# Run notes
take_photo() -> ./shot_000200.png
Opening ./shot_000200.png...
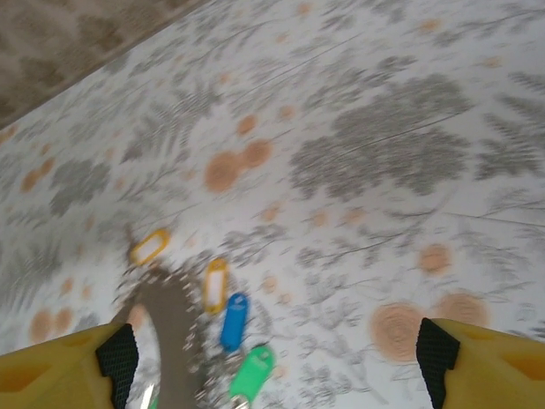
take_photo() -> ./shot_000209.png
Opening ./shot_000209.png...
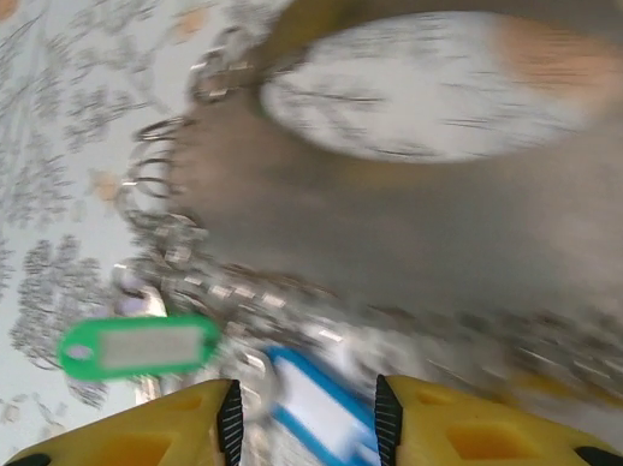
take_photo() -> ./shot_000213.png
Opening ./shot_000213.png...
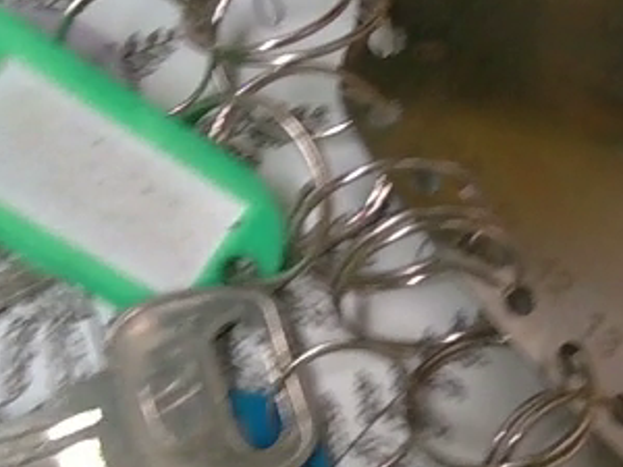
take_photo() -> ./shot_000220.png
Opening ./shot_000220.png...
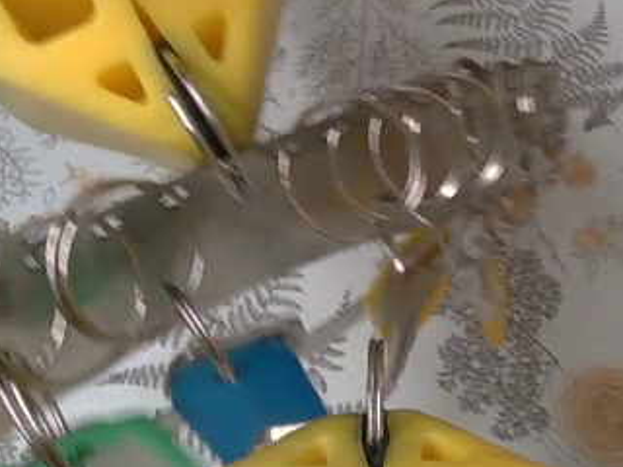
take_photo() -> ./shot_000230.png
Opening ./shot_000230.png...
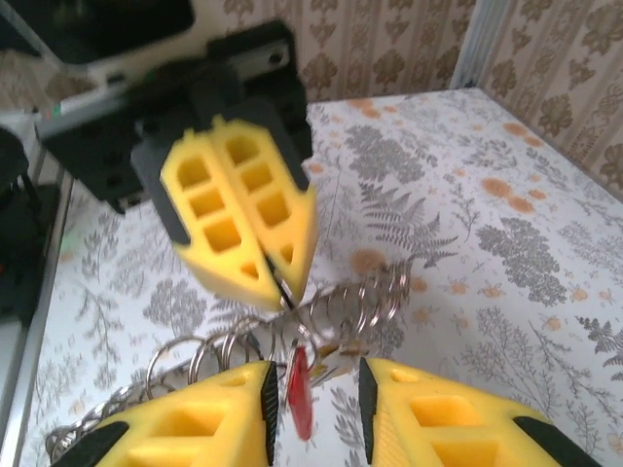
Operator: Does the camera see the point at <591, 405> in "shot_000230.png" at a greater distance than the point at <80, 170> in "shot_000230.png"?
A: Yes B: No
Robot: A
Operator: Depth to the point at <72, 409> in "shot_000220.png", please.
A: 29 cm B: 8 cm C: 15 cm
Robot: A
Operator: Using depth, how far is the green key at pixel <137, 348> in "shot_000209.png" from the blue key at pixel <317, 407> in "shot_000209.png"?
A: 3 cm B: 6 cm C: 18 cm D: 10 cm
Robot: B
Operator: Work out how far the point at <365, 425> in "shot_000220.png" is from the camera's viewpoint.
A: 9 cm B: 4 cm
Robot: A
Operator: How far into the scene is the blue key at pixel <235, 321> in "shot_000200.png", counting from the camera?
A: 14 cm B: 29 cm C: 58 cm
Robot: B
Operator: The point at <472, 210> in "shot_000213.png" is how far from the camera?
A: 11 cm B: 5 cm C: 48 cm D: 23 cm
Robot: A
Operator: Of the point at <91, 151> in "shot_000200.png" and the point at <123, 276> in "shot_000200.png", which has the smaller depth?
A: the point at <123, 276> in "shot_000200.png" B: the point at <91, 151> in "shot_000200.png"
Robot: A
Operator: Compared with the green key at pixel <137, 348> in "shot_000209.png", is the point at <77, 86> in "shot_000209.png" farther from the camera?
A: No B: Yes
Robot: B
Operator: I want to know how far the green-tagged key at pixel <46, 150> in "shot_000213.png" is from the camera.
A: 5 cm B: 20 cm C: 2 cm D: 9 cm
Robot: D
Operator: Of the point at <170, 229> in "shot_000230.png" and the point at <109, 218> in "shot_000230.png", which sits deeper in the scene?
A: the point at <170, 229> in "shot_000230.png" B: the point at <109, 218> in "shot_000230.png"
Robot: B
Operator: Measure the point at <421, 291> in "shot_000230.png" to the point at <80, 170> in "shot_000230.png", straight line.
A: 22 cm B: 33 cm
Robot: B
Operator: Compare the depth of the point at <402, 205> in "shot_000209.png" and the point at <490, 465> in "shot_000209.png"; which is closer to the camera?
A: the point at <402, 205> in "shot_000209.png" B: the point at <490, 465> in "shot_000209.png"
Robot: B
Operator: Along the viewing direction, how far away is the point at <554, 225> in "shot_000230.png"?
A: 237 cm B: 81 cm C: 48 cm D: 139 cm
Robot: C
